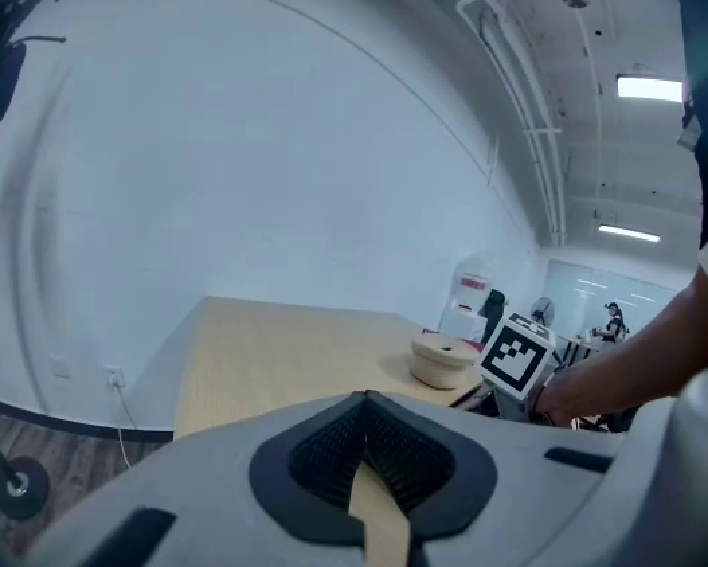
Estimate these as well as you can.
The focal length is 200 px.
Query: What distance is the point at (239, 125) from the camera at, in cm?
Result: 60 centimetres
Query: Work out which of the point at (461, 323) and the point at (227, 125) is closer to the camera.
Result: the point at (227, 125)
Query: Camera distance of the point at (438, 124), in cm?
Result: 117 centimetres
Query: How far from the camera would you say the point at (422, 384) is, in cm?
Result: 44 centimetres
